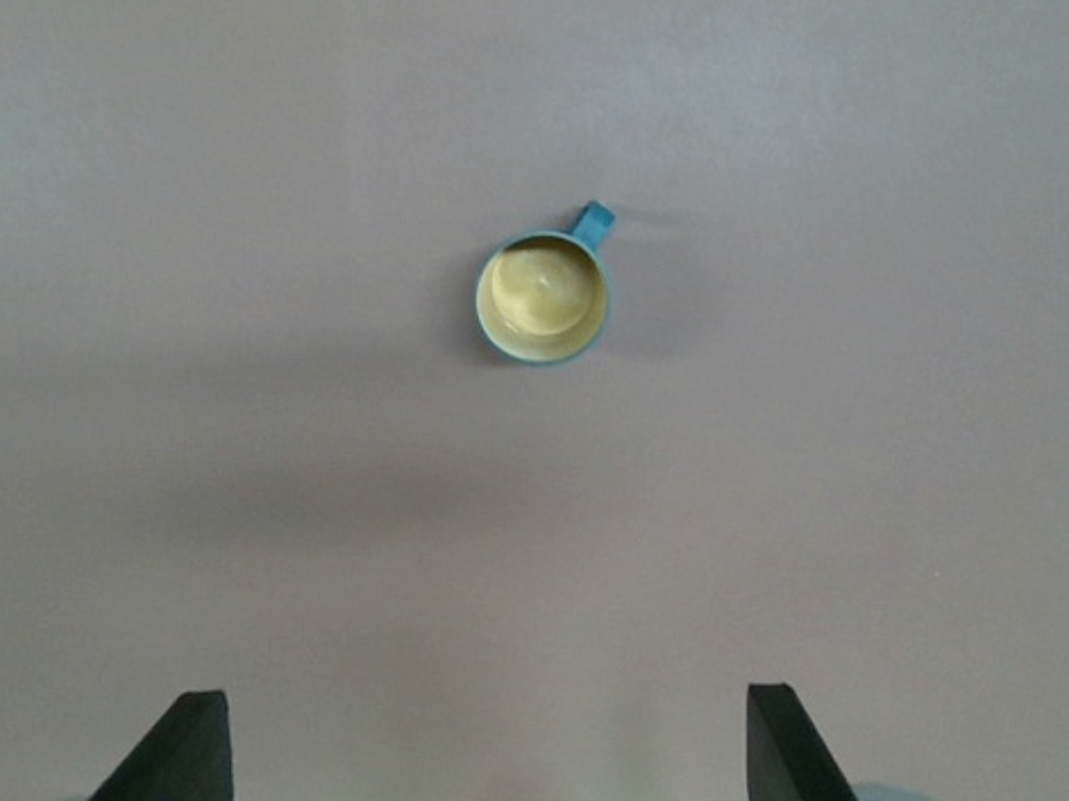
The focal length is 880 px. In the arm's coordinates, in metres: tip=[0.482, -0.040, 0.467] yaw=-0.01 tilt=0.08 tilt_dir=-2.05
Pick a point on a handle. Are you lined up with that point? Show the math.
Handle: at (595, 218)
Where the gripper would land: (547, 352)
Gap right in the picture ≈ 0.032 m
Gap up in the picture ≈ 0.089 m
Picture right, in the arm's axes = (cos(yaw), sin(yaw)) = (cos(-0.01), sin(-0.01)) = (1.000, -0.010)
Picture up, in the arm's axes = (-sin(yaw), cos(yaw)) = (0.010, 1.000)
Move = gap right × picture right + gap up × picture up = 0.032 × (1.000, -0.010) + 0.089 × (0.010, 1.000) = (0.033, 0.089) m
New position = tip + move = (0.482, -0.040) + (0.033, 0.089) = (0.515, 0.049) m
Distance to move = √(0.033² + 0.089²) = 0.095 m
Lined up (within 0.02 m)? 0.095 ≥ 0.02, so no
